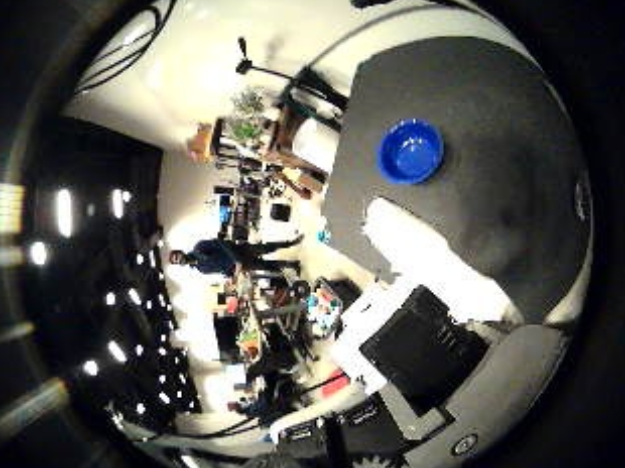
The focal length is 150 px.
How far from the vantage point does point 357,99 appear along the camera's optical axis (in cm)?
50.0

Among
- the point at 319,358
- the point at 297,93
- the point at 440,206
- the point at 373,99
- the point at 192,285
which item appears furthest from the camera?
the point at 192,285

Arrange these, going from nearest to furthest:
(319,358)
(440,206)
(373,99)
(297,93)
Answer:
(440,206)
(373,99)
(297,93)
(319,358)

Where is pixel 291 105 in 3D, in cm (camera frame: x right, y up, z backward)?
(-15.7, 93.8, -92.3)

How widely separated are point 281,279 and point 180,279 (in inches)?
183.91

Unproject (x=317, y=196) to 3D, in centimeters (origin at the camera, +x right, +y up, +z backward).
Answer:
(7.3, 54.7, -224.5)

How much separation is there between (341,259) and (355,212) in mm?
1313

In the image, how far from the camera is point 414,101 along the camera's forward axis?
0.310 m

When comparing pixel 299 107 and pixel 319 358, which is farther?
pixel 319 358

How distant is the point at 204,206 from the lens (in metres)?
4.792

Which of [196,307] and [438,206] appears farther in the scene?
[196,307]

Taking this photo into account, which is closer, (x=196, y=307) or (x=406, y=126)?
(x=406, y=126)

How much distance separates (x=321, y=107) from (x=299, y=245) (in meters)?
1.972

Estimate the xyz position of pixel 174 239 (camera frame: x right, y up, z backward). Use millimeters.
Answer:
(-5077, -229, -4524)

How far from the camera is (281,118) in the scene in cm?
100.9

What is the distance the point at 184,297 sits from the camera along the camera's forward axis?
4728 mm

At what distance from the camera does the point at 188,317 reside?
4750 mm

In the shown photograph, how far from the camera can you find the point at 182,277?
473.1 cm

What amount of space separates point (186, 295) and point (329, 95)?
7242 millimetres

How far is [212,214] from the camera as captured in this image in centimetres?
496.4

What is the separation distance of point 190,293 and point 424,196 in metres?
7.224

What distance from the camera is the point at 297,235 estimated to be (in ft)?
8.686

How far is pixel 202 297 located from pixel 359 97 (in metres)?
7.233
